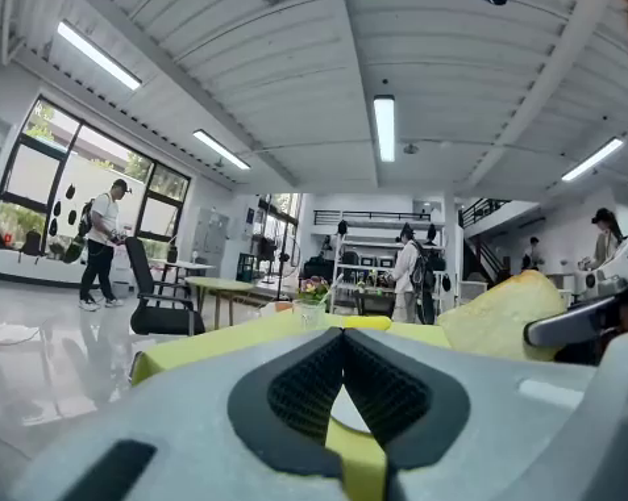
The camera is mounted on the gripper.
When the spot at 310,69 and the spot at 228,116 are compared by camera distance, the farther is the spot at 228,116.
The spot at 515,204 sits 314 cm from the camera.
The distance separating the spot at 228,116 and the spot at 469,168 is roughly 416 cm.
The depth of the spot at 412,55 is 118 cm.
